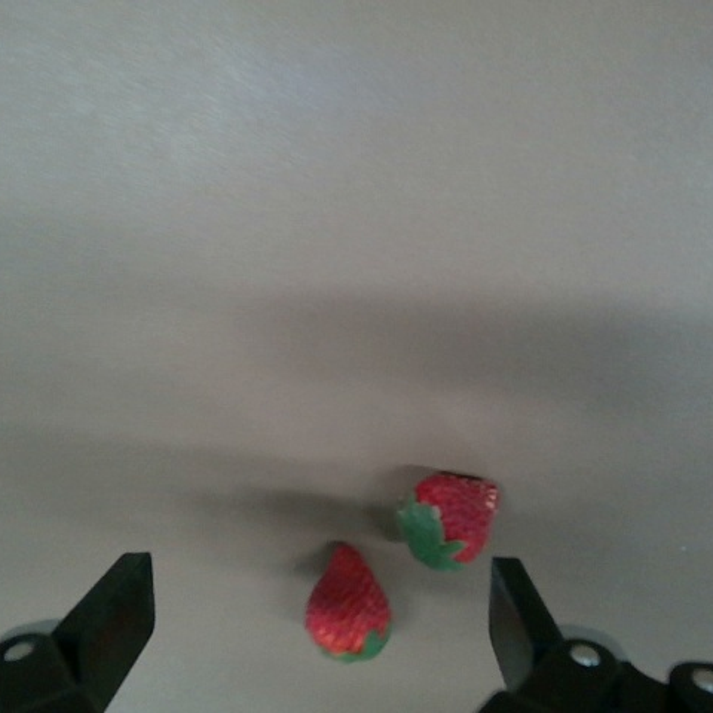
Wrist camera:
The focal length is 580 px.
Prompt: What planar move lines the claw up with the red strawberry near <349, 609>, no forward motion?
A) 0.6 cm to the right, 2.9 cm down
B) 0.6 cm to the right, 2.9 cm up
Response: A) 0.6 cm to the right, 2.9 cm down

Prompt: Along the approach direction, how far must the gripper still advance to reach the red strawberry near <349, 609>?
A) 0.3 cm
B) 0.6 cm
C) 2.7 cm
D) 1.2 cm
Response: C) 2.7 cm

